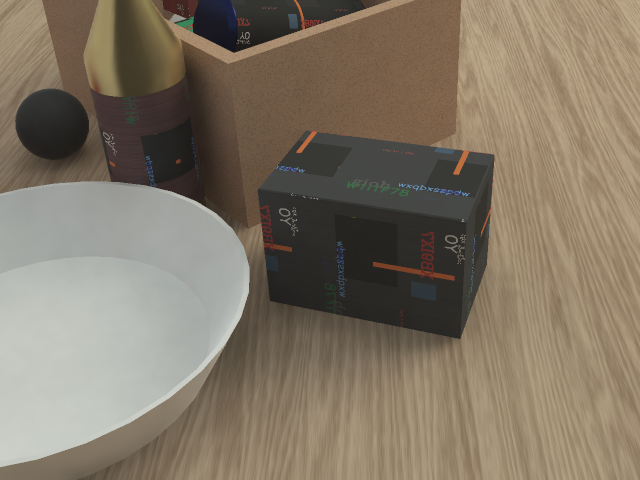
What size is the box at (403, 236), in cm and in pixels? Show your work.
Physical size ~ 13.7 cm
Edge pixels: (261, 219), (487, 247)
Apparent size = sqrt((487 - 261)**2 + (247 - 219)**2) = 228 px
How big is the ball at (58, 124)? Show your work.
Physical size ~ 5.4 cm
Edge pixels: (15, 124), (88, 124)
Apparent size = 88 - 15 = 73 px
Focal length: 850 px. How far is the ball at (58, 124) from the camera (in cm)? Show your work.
Distance = focal length * physical size / apparent size = 850 * 5.4 / 73 = 62.9 cm
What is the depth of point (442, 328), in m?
0.475
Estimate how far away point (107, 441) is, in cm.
38.1
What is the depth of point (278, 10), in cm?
60.4
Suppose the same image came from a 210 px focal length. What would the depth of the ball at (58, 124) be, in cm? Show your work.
Distance = focal length * physical size / apparent size = 210 * 5.4 / 73 = 15.5 cm
